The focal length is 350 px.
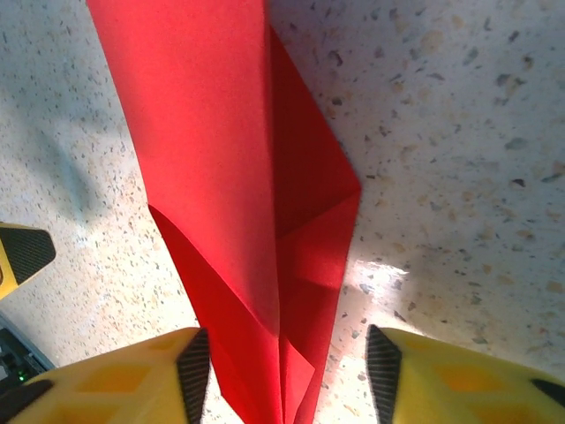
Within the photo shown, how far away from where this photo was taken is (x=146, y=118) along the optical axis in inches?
5.23

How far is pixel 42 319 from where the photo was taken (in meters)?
0.324

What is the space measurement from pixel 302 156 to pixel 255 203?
0.90 inches

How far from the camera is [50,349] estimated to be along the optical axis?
0.341 m

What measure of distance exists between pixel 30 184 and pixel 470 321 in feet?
0.895

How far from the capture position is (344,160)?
0.093 metres

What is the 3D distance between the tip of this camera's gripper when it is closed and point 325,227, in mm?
33

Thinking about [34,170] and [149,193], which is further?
[34,170]

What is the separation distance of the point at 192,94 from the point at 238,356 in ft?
0.333

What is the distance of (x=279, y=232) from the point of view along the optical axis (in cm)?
10.6

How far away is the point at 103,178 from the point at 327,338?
13.6 centimetres

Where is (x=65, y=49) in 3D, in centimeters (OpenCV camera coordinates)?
(-10.2, -7.7, 16.0)

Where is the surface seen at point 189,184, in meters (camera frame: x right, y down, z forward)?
(-0.035, -0.012, 0.128)

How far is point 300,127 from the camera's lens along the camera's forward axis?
94mm

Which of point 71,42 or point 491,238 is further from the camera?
point 71,42

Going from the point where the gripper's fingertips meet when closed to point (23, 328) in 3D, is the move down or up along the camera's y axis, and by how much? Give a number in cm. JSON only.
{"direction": "down", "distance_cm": 9.1}

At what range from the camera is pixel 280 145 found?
3.82 inches

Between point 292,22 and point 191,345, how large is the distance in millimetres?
86

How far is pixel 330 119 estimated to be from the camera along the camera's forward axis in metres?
0.094

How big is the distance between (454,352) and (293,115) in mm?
68

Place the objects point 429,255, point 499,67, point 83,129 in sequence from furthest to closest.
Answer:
point 83,129
point 429,255
point 499,67

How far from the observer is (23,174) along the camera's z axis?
0.784 feet

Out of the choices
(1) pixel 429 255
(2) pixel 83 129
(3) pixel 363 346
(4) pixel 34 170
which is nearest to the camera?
(1) pixel 429 255

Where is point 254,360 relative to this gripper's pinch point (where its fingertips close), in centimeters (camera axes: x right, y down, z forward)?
(-1.3, 2.2, 4.2)

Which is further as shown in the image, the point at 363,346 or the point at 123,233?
the point at 123,233

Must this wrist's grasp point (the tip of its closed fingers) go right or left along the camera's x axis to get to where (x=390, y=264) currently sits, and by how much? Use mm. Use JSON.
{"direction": "right", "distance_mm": 29}

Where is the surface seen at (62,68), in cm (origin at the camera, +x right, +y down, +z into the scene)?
(-10.8, -7.2, 16.6)
